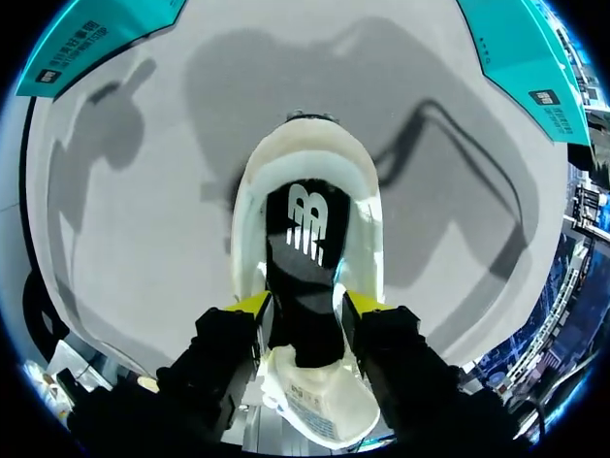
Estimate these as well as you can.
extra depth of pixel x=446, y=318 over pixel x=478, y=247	0.033 m
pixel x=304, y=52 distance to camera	0.140 m
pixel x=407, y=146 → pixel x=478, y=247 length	0.185 m
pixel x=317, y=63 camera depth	0.144 m
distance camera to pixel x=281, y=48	0.137 m
